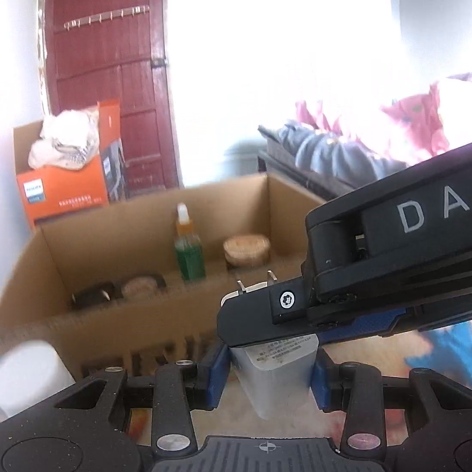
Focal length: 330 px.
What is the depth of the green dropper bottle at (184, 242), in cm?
40.3
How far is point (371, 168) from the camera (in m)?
0.661
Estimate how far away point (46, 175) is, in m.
1.064
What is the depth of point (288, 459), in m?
0.058
